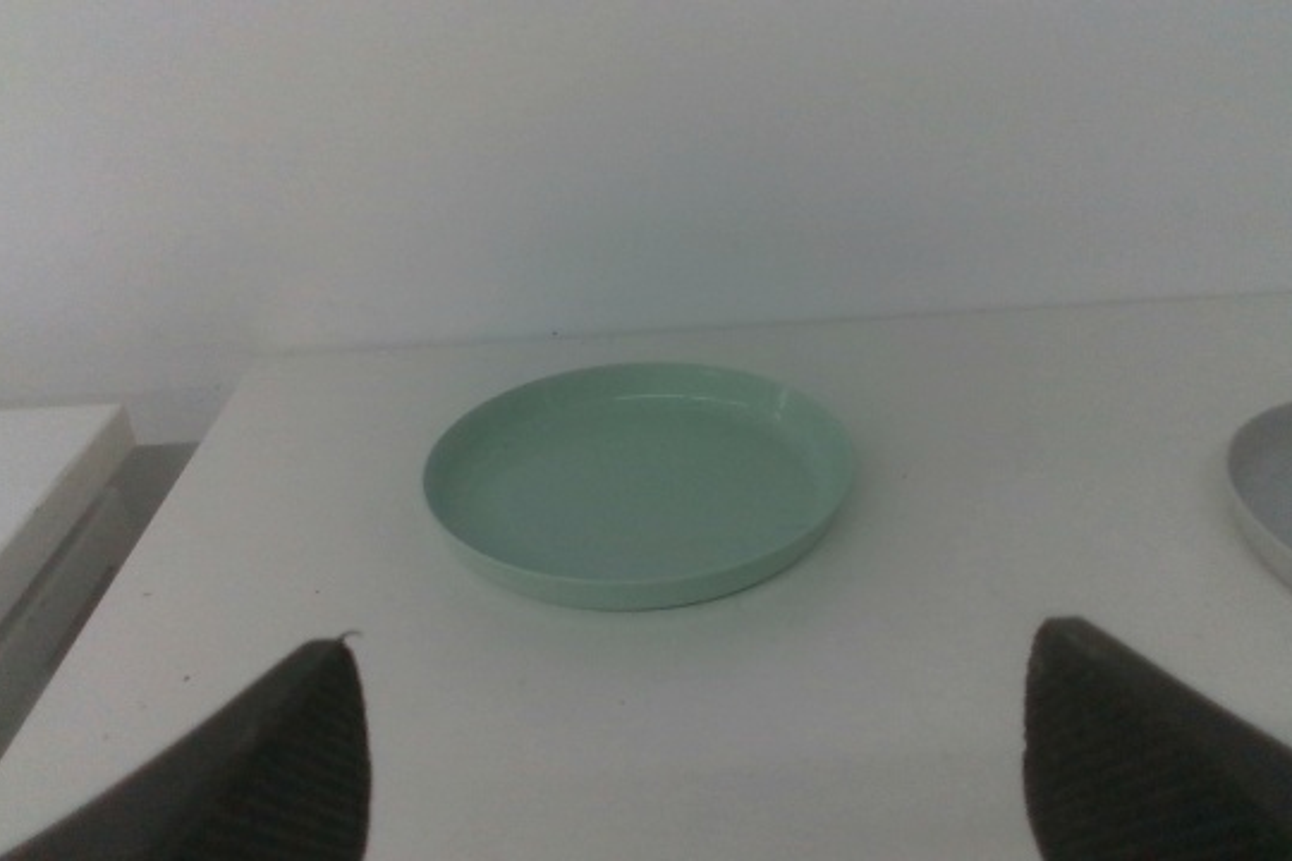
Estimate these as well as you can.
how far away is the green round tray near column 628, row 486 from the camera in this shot 48.0 cm
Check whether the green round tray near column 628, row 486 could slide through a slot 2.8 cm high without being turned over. yes
